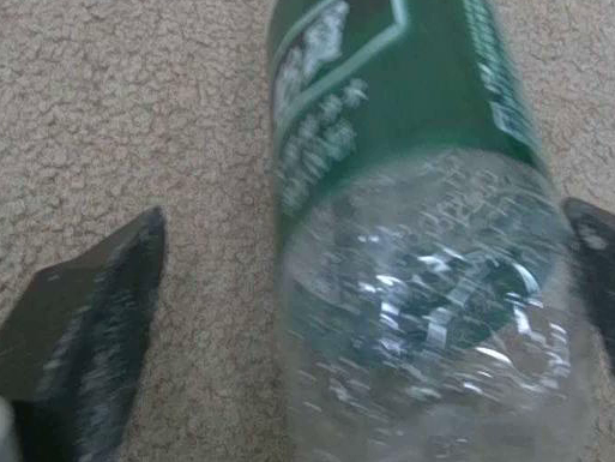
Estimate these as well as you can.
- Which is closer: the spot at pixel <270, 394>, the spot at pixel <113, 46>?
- The spot at pixel <270, 394> is in front.
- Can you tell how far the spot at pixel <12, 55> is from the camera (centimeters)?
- It's roughly 16.7cm from the lens.
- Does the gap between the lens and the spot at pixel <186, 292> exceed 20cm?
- no
